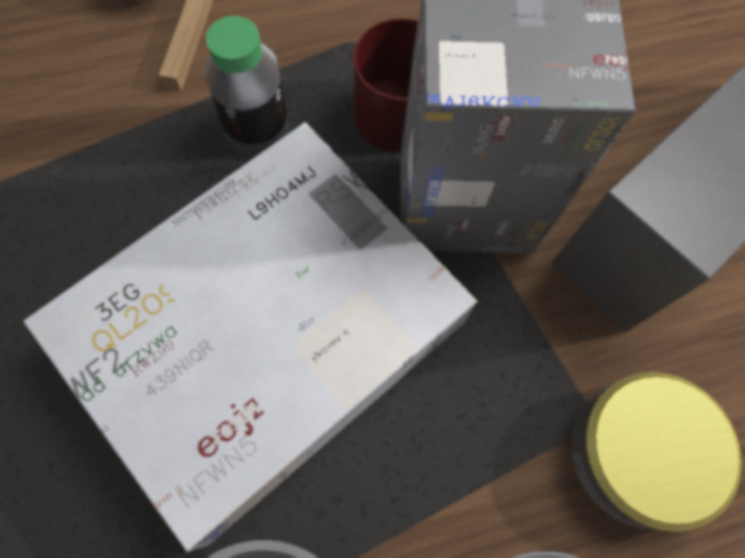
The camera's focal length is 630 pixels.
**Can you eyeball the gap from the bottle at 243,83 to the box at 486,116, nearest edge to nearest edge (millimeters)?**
82 mm

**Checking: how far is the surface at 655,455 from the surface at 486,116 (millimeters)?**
208 mm

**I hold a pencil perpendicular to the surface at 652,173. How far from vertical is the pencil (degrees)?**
0°

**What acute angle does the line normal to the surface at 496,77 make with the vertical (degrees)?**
0°

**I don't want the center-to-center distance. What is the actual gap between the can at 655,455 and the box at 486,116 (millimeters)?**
96 mm

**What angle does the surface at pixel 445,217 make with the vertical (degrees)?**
0°

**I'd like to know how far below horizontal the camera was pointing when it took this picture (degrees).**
70°

